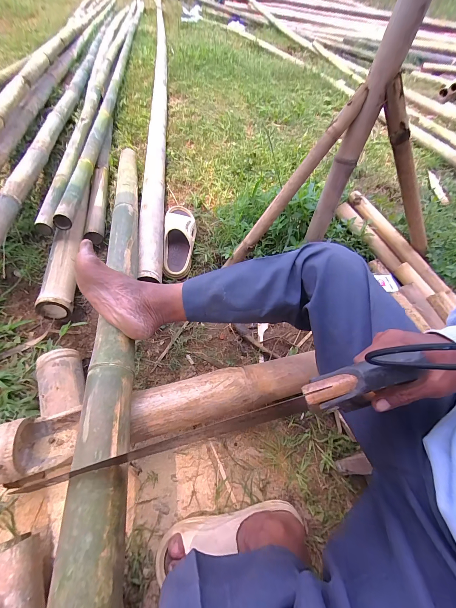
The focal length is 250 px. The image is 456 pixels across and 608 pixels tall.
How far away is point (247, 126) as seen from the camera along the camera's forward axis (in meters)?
1.308

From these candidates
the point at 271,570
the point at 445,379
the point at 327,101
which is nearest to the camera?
the point at 445,379

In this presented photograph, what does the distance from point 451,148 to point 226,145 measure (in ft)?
3.747

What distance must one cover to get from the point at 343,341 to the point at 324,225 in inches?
18.46

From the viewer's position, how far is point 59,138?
1.078 metres

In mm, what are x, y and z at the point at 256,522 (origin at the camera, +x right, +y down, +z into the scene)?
(46, 359, 411)

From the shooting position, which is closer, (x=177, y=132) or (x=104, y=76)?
(x=177, y=132)

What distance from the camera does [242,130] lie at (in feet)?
4.146

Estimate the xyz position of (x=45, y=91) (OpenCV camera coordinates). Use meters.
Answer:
(-0.908, -1.055, 1.243)

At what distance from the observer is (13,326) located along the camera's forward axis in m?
0.663

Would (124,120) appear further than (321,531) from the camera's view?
Yes

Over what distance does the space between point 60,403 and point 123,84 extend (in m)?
1.965

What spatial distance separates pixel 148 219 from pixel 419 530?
0.859 m

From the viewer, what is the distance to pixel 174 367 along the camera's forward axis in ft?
2.210

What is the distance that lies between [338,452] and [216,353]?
1.238 feet

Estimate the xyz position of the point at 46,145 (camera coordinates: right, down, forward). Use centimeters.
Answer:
(-68.7, -60.1, 94.8)

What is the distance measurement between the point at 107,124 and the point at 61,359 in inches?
47.71

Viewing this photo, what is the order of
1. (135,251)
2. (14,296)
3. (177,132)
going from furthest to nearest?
(177,132) > (14,296) > (135,251)

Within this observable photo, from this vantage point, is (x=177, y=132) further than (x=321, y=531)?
Yes

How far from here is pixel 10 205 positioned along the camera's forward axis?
28.06 inches

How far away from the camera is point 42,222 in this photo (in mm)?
692

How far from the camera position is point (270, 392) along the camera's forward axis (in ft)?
1.779

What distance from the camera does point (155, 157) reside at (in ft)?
3.436
